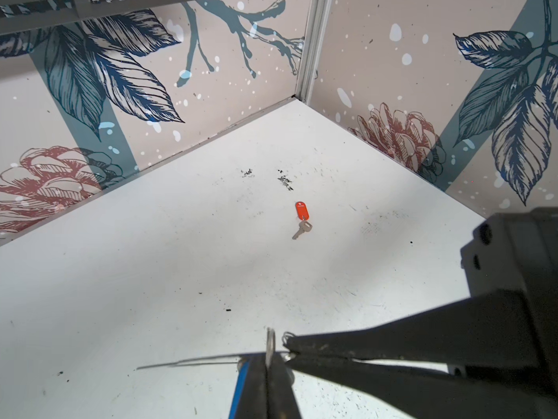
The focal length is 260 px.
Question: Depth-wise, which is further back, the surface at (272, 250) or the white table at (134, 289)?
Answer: The surface at (272, 250).

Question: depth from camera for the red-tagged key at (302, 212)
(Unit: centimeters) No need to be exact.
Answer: Approx. 58 cm.

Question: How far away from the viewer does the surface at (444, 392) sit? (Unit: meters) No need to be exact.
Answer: Approx. 0.08 m.

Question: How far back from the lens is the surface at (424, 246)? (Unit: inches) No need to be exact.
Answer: Approx. 22 in.

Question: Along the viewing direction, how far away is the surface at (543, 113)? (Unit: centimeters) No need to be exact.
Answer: Approx. 53 cm.

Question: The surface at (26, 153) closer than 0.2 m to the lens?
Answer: No.

